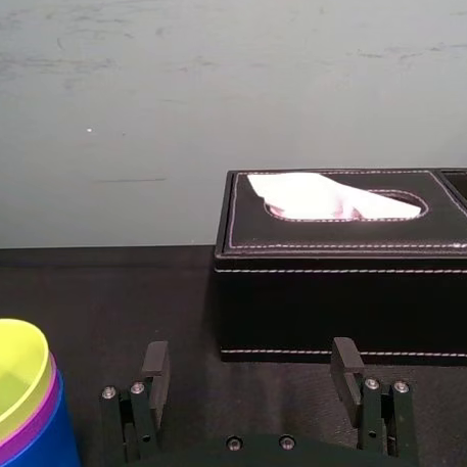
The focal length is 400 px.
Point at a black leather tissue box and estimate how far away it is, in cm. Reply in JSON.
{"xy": [441, 287], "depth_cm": 24.3}
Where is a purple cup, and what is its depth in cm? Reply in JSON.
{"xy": [12, 446], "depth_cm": 15.7}
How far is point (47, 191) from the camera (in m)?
0.692
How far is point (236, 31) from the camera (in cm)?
53.9
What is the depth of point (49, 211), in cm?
71.2
